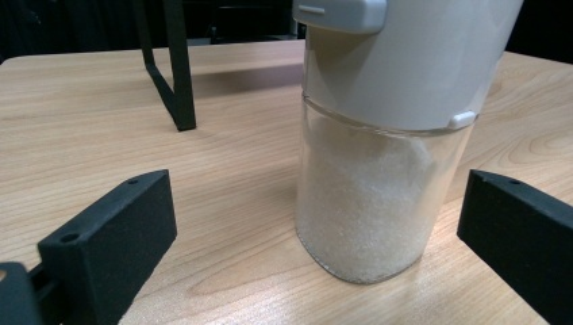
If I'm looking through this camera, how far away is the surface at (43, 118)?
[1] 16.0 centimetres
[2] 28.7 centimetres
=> [2] 28.7 centimetres
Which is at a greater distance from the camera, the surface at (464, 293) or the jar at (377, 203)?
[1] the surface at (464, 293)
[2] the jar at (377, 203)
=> [1] the surface at (464, 293)
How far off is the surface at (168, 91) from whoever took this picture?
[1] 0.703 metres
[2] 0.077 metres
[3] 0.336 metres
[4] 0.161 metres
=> [3] 0.336 metres
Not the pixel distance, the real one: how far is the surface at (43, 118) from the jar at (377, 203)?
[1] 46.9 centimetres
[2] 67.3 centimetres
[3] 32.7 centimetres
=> [3] 32.7 centimetres
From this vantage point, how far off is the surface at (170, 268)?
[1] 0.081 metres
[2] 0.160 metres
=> [2] 0.160 metres
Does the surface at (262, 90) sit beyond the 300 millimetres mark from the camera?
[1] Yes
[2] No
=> [1] Yes
